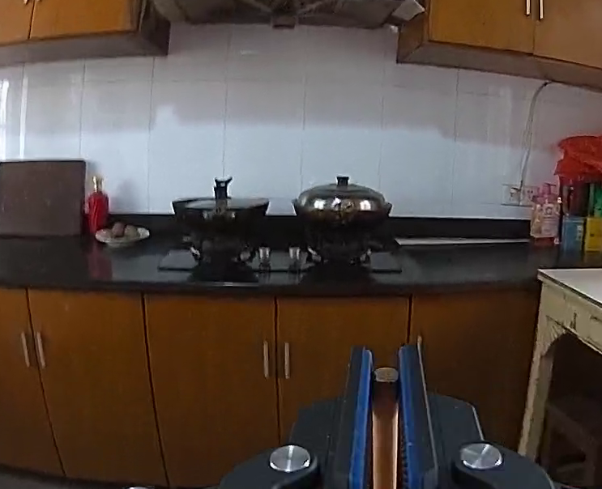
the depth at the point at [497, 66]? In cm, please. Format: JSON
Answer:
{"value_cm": 163.6}
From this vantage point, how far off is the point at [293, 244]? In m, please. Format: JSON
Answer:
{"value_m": 1.599}
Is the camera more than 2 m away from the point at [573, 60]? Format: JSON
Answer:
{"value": false}
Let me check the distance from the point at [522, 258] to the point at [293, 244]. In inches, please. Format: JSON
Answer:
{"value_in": 30.3}
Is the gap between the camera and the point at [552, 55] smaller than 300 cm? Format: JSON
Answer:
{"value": true}
